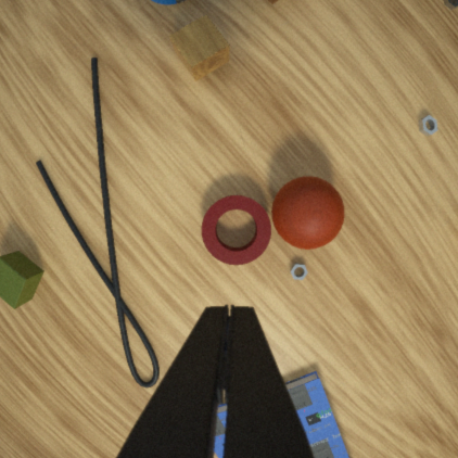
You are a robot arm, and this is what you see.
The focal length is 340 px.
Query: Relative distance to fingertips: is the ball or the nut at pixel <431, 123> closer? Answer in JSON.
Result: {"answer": "ball"}
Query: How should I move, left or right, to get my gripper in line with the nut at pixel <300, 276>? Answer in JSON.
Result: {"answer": "right"}
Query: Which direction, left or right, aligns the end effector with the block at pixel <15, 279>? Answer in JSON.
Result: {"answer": "left"}
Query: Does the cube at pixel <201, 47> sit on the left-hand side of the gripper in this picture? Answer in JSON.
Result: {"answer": true}
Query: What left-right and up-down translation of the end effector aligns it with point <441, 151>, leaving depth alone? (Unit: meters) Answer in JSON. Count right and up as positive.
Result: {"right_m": 0.186, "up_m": 0.031}
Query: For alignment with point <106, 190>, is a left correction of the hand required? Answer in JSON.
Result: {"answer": true}
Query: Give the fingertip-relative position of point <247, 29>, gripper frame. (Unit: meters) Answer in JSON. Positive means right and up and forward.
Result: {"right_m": 0.005, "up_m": 0.129, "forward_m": 0.203}
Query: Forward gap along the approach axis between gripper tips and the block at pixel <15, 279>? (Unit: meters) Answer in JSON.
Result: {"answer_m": 0.090}
